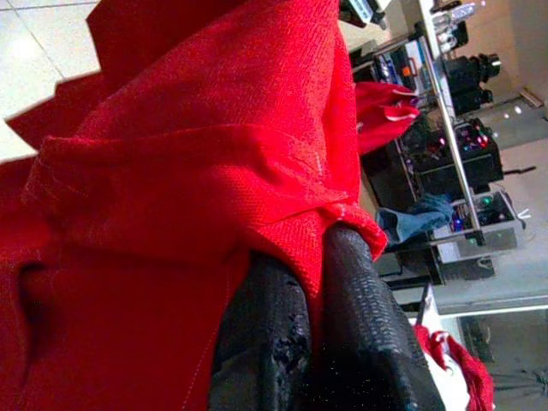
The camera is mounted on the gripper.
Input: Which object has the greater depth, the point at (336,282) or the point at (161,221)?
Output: the point at (161,221)
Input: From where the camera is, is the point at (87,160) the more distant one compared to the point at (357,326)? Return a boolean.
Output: true
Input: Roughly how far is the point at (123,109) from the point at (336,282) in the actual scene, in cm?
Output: approximately 8.6 cm
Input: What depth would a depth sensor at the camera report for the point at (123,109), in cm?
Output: approximately 10.8 cm
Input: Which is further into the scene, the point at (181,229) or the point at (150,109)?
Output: the point at (150,109)
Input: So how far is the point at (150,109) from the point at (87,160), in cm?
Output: approximately 2.4 cm
